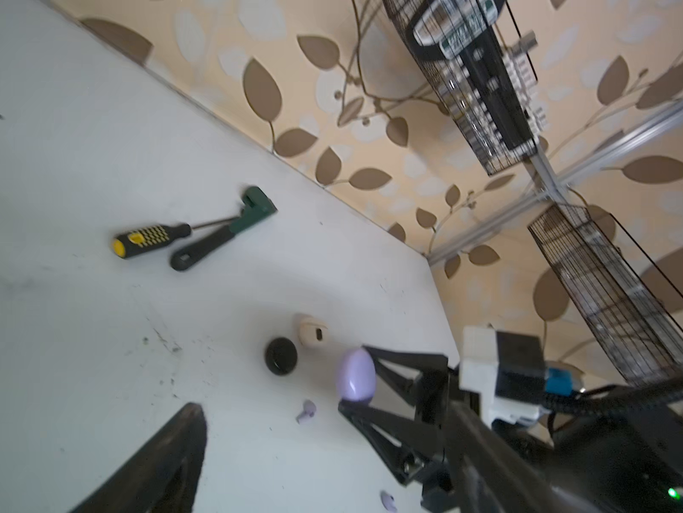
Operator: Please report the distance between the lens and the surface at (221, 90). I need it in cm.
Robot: 55.7 centimetres.
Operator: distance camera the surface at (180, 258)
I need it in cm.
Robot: 35.0 centimetres.
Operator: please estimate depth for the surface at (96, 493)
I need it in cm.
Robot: 5.8 centimetres.
